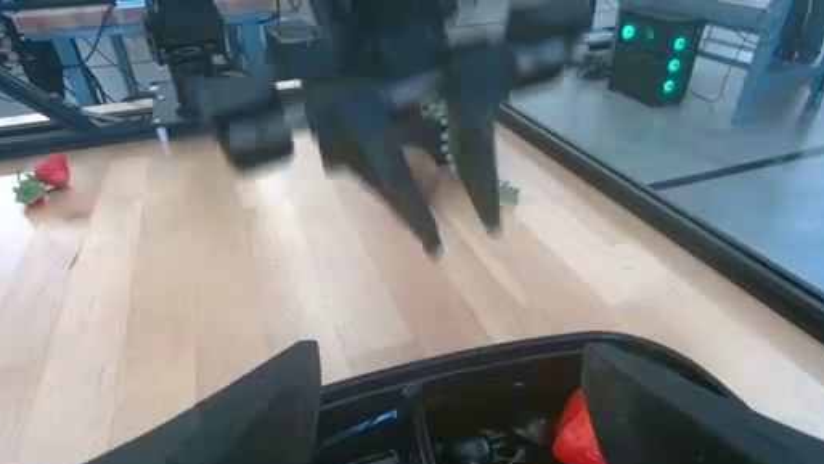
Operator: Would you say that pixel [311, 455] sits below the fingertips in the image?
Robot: Yes
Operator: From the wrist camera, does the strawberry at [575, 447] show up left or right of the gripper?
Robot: Right
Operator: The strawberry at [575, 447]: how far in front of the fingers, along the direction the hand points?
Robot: 105 mm
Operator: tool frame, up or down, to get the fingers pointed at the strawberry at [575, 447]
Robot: Down
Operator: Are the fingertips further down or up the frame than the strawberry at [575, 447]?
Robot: Up
